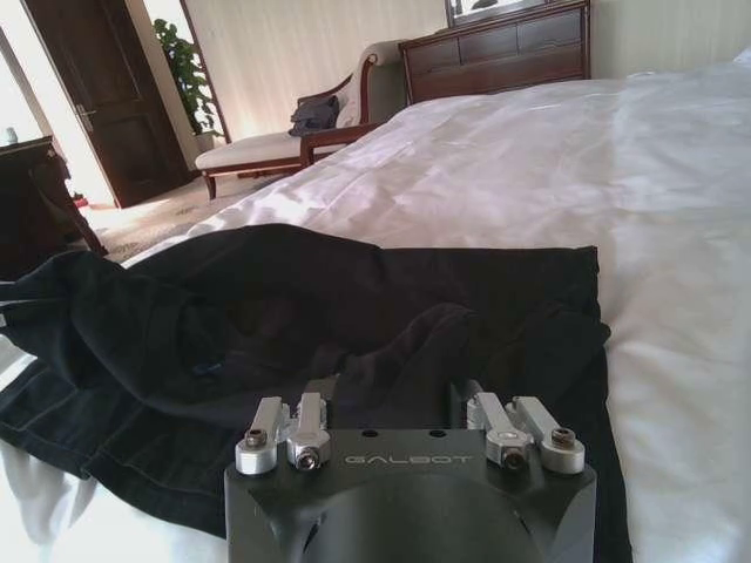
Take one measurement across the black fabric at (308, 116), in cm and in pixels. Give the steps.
Real size ≈ 38.7 cm
Edge pixels: (292, 121), (339, 109)
Size in pixels = sqrt((339 - 292)^2 + (121 - 109)^2) = 49 px
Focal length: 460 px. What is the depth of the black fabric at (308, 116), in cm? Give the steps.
Depth = focal length * real size / size in pixels = 460 * 38.7 / 49 = 363.3 cm
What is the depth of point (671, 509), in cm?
21.2
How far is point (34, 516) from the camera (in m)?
0.292
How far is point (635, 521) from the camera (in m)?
0.212
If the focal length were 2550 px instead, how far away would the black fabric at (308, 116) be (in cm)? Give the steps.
Depth = focal length * real size / size in pixels = 2550 * 38.7 / 49 = 2014.0 cm
